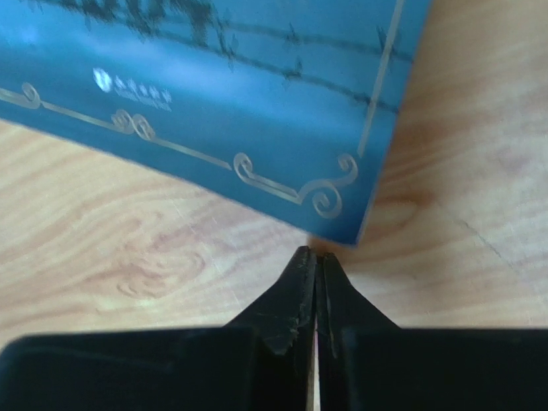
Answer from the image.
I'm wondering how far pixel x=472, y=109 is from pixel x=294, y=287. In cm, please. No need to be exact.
7 centimeters.

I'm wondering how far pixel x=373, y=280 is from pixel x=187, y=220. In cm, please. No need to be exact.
7 centimeters.

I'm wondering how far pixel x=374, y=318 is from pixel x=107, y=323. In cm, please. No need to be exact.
15 centimeters.

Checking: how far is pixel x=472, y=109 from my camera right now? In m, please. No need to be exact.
0.12 meters.

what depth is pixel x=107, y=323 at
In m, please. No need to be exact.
0.20 meters.

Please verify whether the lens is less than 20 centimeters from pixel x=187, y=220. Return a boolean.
True

